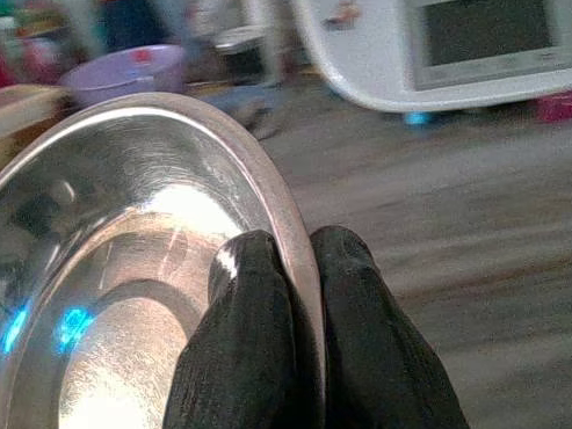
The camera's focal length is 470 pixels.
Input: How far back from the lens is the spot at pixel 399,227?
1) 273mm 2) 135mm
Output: 1) 273mm
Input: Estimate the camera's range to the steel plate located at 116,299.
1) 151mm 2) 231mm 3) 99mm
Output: 1) 151mm
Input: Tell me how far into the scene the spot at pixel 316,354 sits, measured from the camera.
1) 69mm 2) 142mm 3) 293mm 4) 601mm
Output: 1) 69mm
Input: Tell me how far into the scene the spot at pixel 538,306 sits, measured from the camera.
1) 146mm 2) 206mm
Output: 2) 206mm
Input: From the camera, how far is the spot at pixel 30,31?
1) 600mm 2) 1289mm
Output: 1) 600mm
